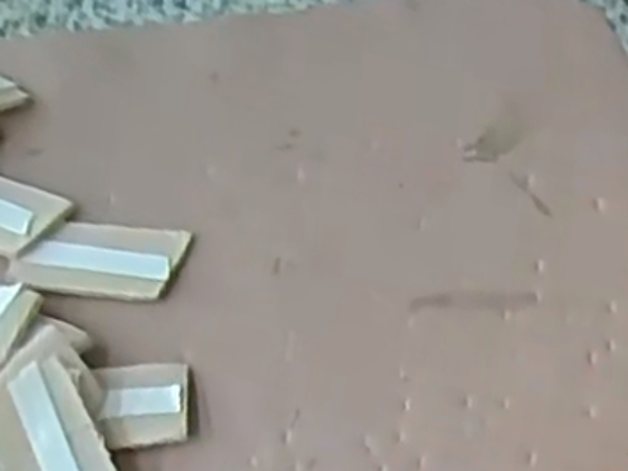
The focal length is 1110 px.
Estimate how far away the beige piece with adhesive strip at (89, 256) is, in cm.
29.2
